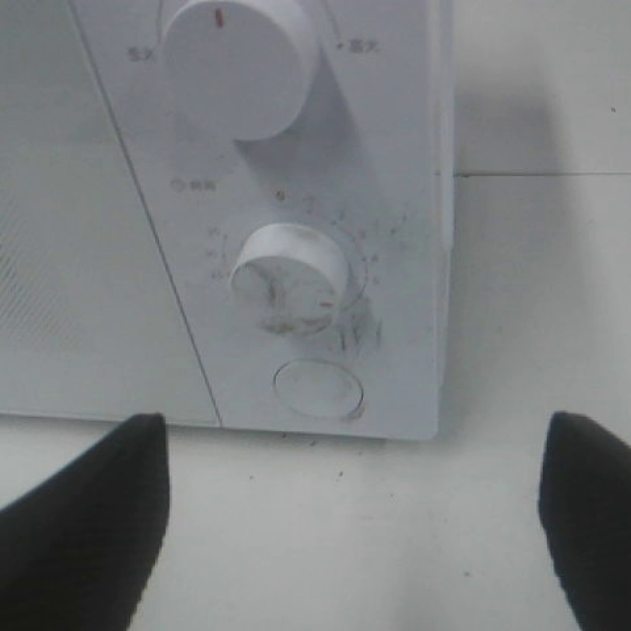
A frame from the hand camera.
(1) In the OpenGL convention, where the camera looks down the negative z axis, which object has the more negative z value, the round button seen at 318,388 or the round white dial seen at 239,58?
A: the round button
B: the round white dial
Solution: A: the round button
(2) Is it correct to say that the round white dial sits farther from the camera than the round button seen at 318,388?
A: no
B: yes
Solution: A: no
